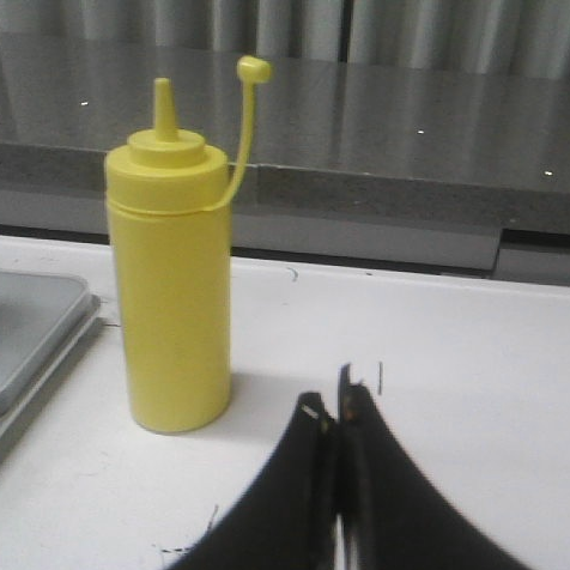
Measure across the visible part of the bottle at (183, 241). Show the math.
Real span ≈ 5.8 cm
Edge pixels: (109, 232), (229, 247)
Span in pixels = √((229 − 109)² + (247 − 232)²) = 121 px
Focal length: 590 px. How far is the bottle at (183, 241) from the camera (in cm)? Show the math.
Depth = focal length × real span ÷ span in pixels = 590 × 5.8 ÷ 121 = 28.3 cm
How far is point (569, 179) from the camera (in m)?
0.528
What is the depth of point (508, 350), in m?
0.450
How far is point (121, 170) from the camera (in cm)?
27.3
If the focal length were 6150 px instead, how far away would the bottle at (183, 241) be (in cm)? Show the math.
Depth = focal length × real span ÷ span in pixels = 6150 × 5.8 ÷ 121 = 294.8 cm
